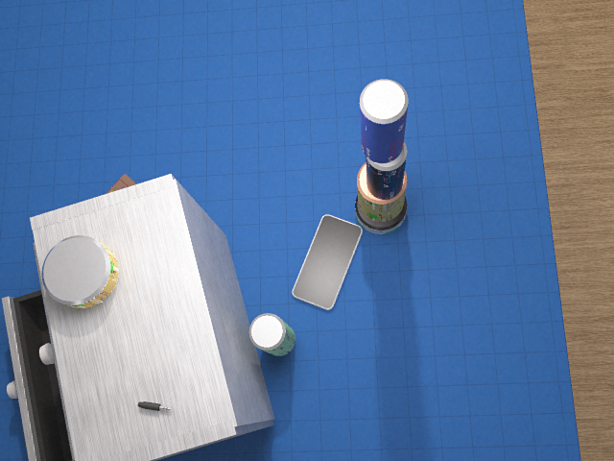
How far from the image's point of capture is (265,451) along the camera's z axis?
1044mm

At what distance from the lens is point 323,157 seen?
1.155m

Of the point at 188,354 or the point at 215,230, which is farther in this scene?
the point at 215,230

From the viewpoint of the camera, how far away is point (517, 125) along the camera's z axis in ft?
3.725

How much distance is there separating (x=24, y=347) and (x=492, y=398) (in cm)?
73.3

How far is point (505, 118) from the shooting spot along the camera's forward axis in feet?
3.742

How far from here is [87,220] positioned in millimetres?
844

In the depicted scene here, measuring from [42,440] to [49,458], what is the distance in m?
0.030

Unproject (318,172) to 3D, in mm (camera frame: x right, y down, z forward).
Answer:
(19, -100, 1149)

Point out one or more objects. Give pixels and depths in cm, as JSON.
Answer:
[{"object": "can", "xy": [383, 120], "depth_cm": 72.1}]

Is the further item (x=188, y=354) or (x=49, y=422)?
(x=49, y=422)

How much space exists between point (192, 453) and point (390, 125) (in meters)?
0.632

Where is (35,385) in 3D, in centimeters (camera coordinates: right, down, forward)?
(-42.1, 24.0, 103.1)

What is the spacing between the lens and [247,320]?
109.1cm

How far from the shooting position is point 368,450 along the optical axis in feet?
3.378

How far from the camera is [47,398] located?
1058 millimetres

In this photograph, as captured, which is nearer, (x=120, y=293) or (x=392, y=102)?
(x=392, y=102)

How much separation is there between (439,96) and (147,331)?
660 millimetres
